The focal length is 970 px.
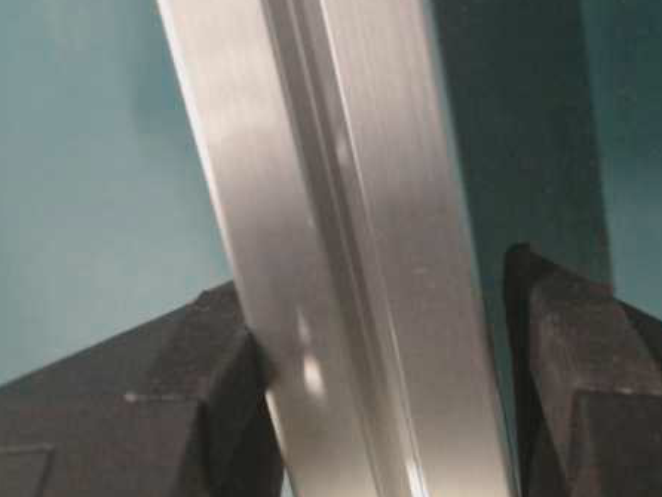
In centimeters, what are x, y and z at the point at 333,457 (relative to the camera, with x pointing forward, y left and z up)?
(12.2, 0.0, -2.7)

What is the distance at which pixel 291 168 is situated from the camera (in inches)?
4.31

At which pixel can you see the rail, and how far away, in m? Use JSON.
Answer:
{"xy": [333, 238], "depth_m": 0.113}

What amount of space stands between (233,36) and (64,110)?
81mm

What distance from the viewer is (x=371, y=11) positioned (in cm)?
10.3

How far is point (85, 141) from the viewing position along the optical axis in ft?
0.588

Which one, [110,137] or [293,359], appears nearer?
[293,359]

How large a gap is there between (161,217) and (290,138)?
0.266 feet

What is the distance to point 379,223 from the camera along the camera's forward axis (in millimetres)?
111

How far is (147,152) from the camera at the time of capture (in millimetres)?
179

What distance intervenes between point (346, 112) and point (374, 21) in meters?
0.010

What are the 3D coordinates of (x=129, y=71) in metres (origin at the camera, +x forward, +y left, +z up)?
(0.174, 0.036, 0.031)

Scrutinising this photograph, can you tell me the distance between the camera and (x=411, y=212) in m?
0.110

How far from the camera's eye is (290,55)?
0.348ft

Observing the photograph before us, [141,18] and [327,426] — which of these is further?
[141,18]

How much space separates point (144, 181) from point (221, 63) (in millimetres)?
78

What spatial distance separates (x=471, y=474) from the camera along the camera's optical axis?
0.121 meters

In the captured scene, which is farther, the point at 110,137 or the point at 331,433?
the point at 110,137
